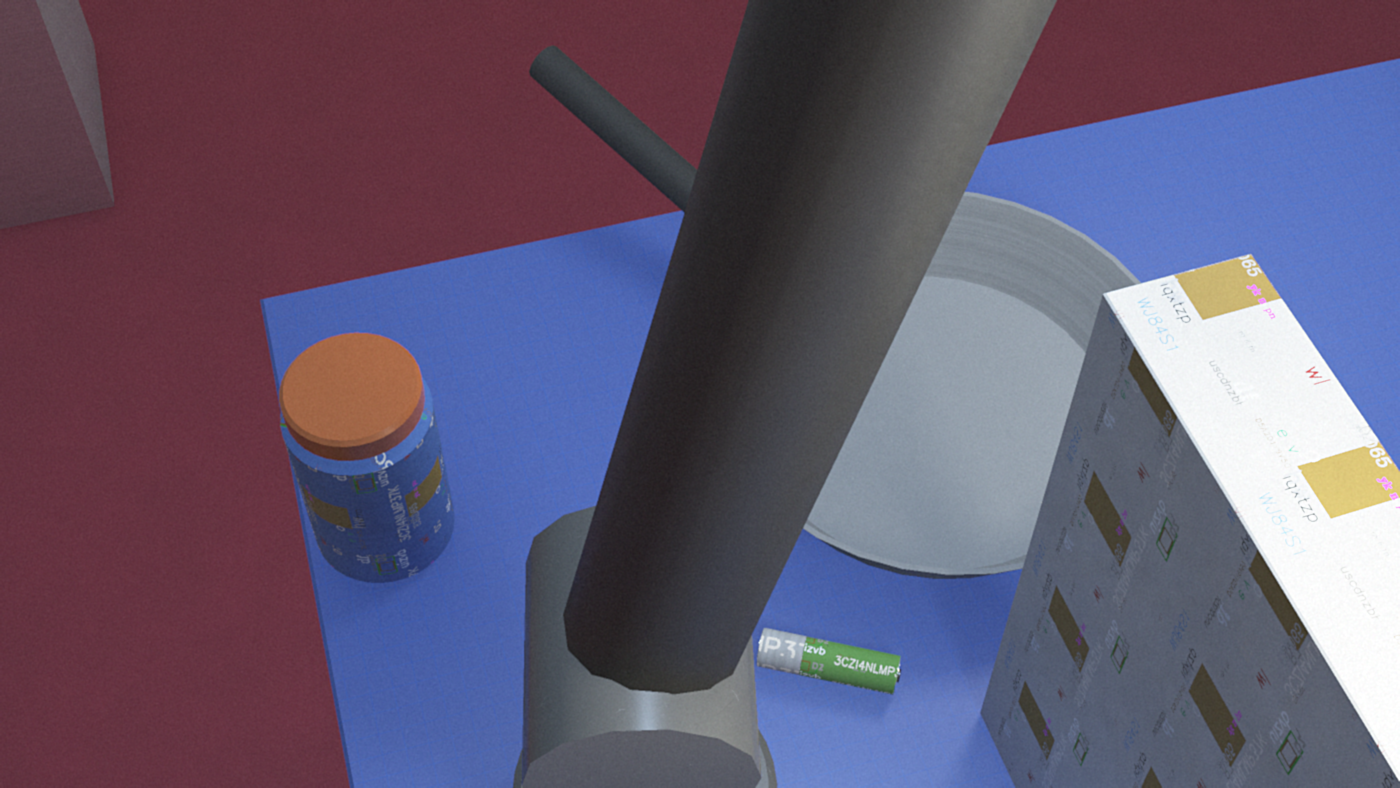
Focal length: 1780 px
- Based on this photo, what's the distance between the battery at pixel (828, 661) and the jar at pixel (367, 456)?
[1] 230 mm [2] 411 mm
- 1
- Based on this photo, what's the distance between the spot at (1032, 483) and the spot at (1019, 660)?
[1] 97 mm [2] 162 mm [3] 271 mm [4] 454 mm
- 2
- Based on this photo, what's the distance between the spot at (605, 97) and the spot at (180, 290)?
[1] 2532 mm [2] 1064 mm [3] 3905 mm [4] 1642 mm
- 2
